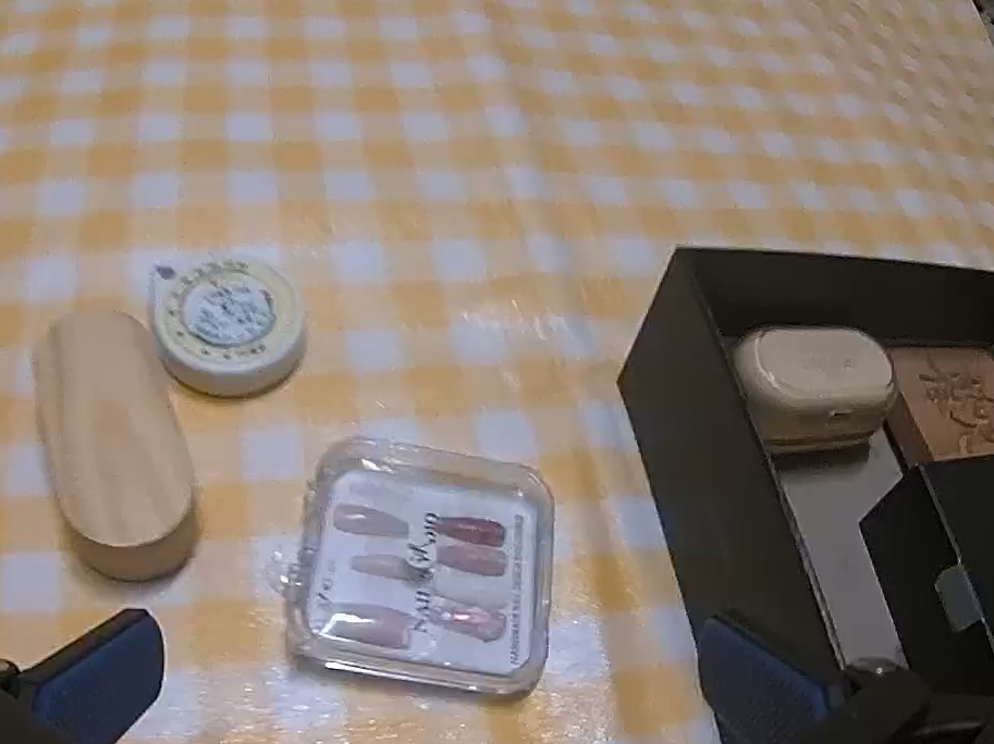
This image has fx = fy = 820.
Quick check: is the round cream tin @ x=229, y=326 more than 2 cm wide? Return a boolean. true
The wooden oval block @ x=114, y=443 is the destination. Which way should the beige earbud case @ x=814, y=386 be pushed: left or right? left
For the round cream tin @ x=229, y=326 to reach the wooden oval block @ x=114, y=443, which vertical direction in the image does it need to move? down
